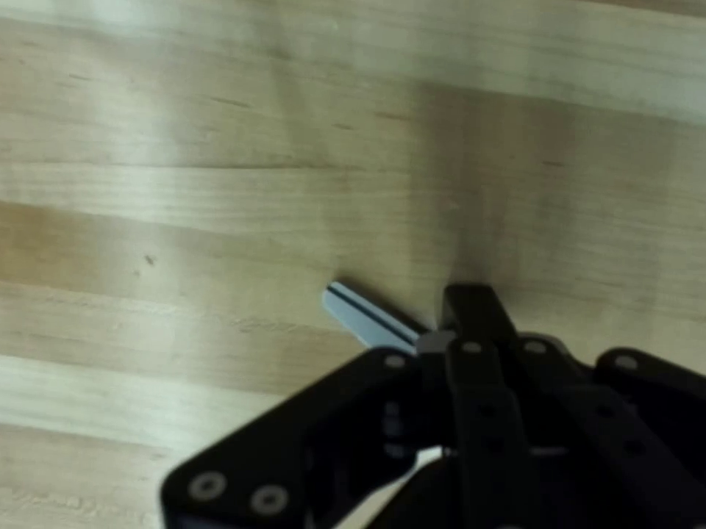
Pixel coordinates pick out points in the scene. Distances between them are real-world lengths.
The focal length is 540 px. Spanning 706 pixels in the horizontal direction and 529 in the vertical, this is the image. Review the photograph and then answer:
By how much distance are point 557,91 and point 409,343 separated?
0.284ft

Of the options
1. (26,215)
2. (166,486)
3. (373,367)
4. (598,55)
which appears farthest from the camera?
(26,215)

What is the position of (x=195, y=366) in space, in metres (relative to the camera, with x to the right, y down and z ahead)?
(-0.052, 0.034, 0.181)

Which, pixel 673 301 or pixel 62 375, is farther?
pixel 62 375

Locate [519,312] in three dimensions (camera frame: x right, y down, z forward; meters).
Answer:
(0.053, 0.015, 0.168)

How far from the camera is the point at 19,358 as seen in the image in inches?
7.29

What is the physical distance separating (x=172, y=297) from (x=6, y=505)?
0.349 feet

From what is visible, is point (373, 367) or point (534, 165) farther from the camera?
point (534, 165)

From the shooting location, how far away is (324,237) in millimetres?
166

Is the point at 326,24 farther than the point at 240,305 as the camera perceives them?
No

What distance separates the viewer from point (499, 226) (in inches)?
6.36

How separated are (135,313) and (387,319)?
82 millimetres

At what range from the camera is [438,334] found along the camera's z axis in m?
0.149

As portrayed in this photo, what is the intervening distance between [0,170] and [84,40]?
48mm

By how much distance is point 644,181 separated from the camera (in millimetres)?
155

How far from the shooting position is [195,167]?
164 millimetres

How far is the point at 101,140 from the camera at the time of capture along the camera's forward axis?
164 millimetres

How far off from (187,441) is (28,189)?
0.315ft

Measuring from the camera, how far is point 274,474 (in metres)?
0.087

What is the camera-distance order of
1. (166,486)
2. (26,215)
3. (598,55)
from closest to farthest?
(166,486) → (598,55) → (26,215)

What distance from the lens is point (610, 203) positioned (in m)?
0.158

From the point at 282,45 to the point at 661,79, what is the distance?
107mm

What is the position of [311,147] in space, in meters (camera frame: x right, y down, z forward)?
(-0.012, -0.035, 0.160)
